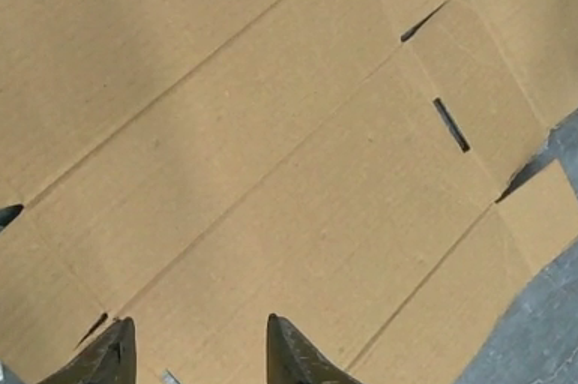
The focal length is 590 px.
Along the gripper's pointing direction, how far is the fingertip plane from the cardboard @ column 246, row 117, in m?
The cardboard @ column 246, row 117: 0.112m.
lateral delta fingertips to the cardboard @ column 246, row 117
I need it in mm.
19mm to the right, more or less.
